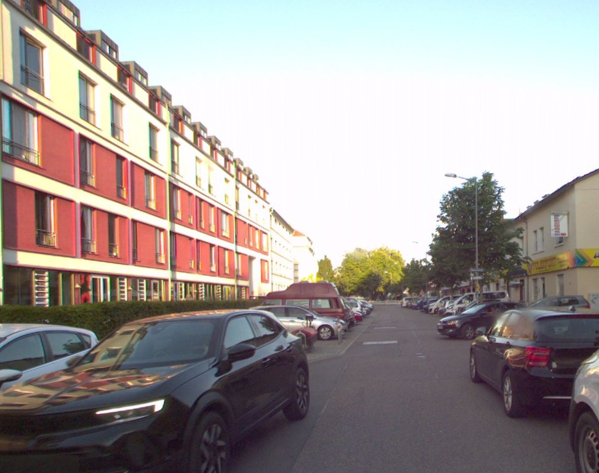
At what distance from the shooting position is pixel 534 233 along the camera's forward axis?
110 feet

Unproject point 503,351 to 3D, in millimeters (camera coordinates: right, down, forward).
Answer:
(2435, 1342, 5345)

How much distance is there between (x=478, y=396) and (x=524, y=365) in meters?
1.89

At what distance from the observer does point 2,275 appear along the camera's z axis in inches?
881

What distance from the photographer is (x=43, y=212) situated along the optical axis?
2556 centimetres

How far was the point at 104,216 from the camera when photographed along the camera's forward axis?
29794mm

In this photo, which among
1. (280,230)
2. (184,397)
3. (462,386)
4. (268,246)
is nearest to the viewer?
(184,397)

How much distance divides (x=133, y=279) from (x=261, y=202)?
3110cm

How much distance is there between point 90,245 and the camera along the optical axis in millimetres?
28577

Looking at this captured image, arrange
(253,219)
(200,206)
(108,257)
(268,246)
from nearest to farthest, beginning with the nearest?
(108,257) < (200,206) < (253,219) < (268,246)

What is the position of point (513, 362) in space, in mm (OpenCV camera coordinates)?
(2595, 1491, 5396)

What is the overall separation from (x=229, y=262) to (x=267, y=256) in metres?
14.5

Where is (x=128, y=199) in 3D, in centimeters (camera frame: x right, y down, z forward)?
(-988, -201, 3247)

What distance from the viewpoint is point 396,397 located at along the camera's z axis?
718 cm

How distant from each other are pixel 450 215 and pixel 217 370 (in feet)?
89.1

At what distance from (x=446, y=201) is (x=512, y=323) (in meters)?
25.3

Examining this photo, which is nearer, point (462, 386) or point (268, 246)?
point (462, 386)

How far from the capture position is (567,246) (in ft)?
87.2

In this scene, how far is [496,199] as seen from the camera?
29365 mm

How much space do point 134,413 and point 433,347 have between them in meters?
12.3

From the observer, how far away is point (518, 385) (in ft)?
17.2

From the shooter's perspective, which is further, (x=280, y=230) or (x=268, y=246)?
(x=280, y=230)

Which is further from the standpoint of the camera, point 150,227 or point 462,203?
point 150,227
